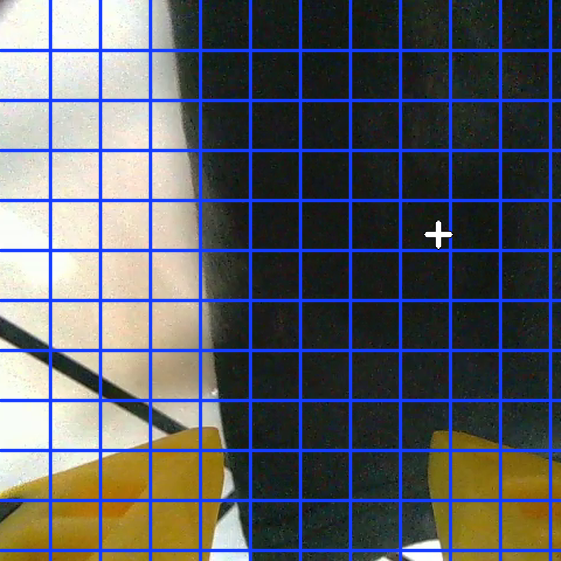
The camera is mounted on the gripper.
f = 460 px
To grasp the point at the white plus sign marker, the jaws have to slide right.
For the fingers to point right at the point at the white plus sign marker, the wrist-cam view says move up.
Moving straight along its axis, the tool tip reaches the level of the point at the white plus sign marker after 30 millimeters.
